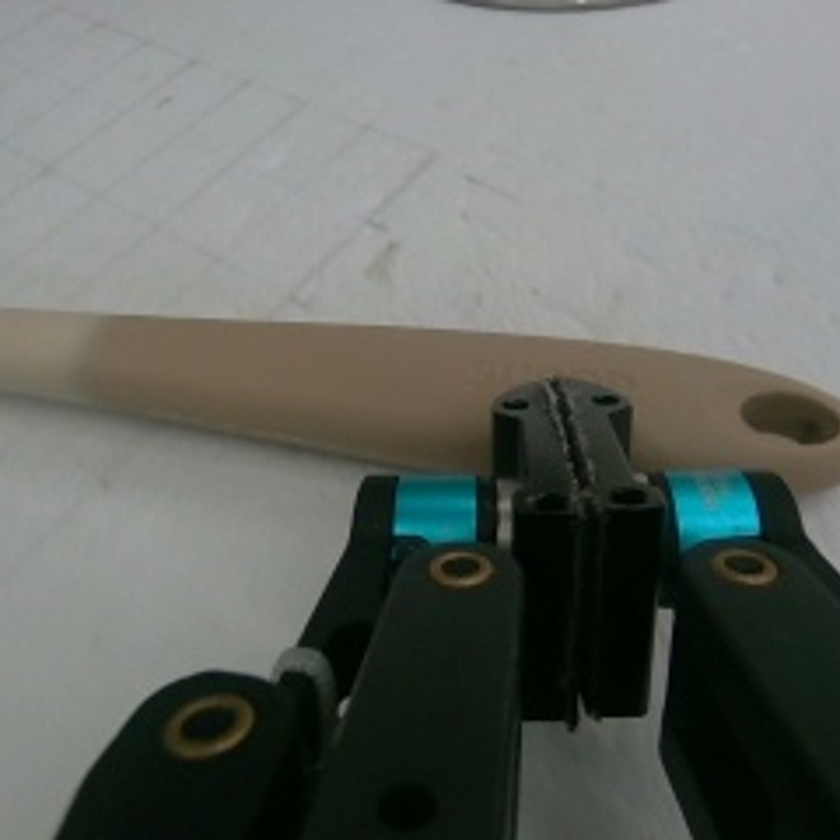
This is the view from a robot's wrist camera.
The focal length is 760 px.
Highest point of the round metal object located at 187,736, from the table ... 4cm
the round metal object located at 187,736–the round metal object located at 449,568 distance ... 3cm
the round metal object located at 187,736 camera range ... 6cm
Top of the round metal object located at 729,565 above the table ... 3cm
